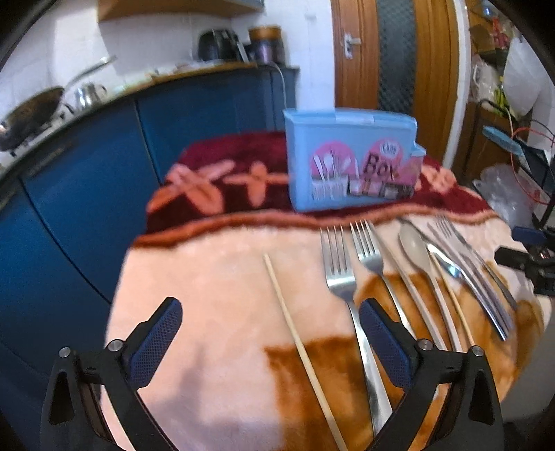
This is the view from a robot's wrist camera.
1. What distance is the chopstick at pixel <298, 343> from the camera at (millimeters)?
136 mm
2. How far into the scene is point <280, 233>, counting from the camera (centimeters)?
22.1 cm
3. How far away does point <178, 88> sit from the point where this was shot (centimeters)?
52.8 cm
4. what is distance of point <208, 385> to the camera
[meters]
0.119 m
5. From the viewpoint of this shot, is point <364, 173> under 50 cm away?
Yes
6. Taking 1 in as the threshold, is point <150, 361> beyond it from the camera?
Yes
